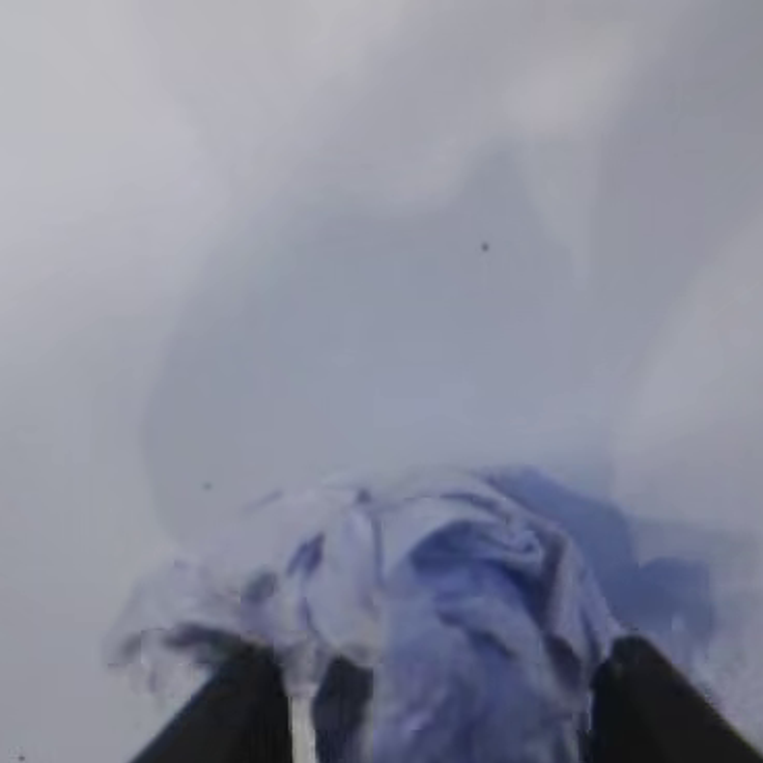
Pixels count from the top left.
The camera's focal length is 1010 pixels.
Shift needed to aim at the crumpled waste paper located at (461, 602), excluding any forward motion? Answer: right: 0.1 inches / up: 0.7 inches
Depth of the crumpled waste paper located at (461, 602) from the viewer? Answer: around 4.0 inches
